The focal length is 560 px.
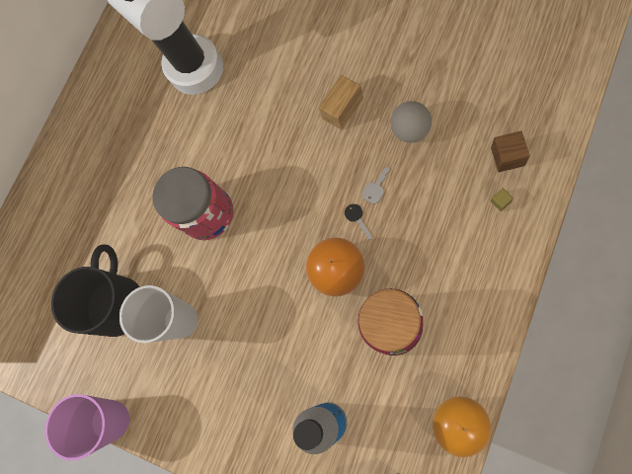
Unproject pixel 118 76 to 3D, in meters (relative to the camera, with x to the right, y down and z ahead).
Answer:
(-0.310, -0.253, 0.898)

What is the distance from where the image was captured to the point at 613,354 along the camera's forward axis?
4.200ft

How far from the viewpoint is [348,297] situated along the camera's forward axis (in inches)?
29.60

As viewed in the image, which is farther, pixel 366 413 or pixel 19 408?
pixel 19 408

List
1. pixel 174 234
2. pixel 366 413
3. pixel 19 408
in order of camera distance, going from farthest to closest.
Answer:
pixel 19 408 → pixel 174 234 → pixel 366 413

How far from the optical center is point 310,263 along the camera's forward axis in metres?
0.71

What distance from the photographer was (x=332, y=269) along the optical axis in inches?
27.25

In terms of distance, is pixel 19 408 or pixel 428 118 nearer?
pixel 428 118

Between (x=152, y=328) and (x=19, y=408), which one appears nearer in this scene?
(x=152, y=328)

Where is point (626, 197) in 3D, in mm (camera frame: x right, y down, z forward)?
(787, -101, 1356)

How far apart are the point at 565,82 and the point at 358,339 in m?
0.46

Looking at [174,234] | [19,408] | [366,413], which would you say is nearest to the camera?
[366,413]

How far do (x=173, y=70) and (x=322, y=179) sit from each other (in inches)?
10.97

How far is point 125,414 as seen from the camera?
76.0cm

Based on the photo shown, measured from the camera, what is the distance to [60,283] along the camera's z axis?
74.5cm

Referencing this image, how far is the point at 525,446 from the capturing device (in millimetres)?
1271

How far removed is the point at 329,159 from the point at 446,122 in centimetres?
17.6

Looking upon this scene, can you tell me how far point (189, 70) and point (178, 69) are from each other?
1.6cm

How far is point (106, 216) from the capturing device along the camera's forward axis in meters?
0.84

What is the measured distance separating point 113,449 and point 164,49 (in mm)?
1087

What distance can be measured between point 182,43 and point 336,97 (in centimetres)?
22.2

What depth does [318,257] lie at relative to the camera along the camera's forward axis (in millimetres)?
702

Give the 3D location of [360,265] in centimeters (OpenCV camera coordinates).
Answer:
(5.8, 3.6, 70.6)
